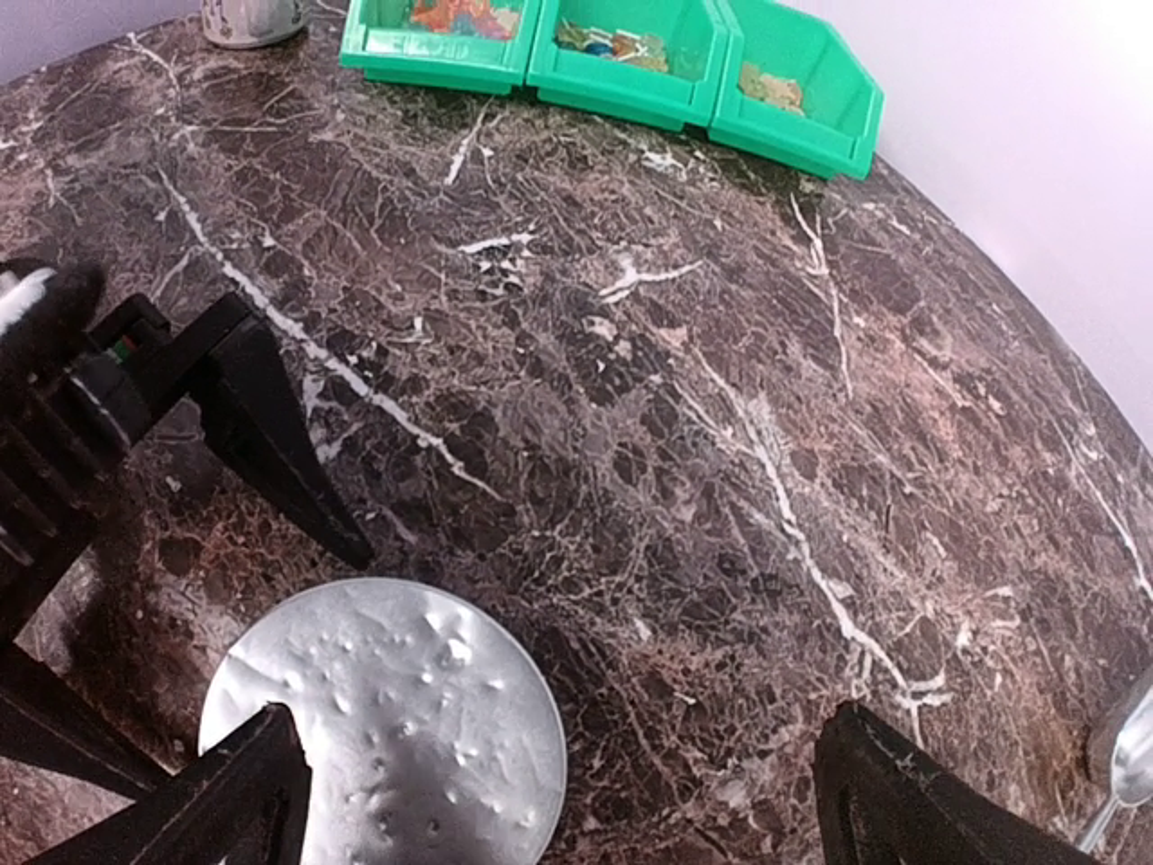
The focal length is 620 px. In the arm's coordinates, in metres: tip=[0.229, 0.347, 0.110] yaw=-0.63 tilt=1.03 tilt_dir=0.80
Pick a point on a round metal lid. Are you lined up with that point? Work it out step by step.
Round metal lid: pixel (426, 716)
Spot straight below the gripper: (528, 756)
Gap right in the image ≈ -0.023 m
Gap up in the image ≈ 0.007 m
Image right, in the arm's axes = (cos(yaw), sin(yaw)) = (cos(-0.63), sin(-0.63)) = (0.808, -0.589)
Image up, in the arm's axes = (-sin(yaw), cos(yaw)) = (0.589, 0.808)
Move = gap right · image right + gap up · image up = -0.023 · (0.808, -0.589) + 0.007 · (0.589, 0.808) = (-0.014, 0.019) m
Target = tip + move = (0.229, 0.347) + (-0.014, 0.019) = (0.215, 0.366) m
Distance to move = √((-0.014)² + 0.019²) = 0.024 m
Lined up (within 0.02 m)? 0.024 ≥ 0.02, so no
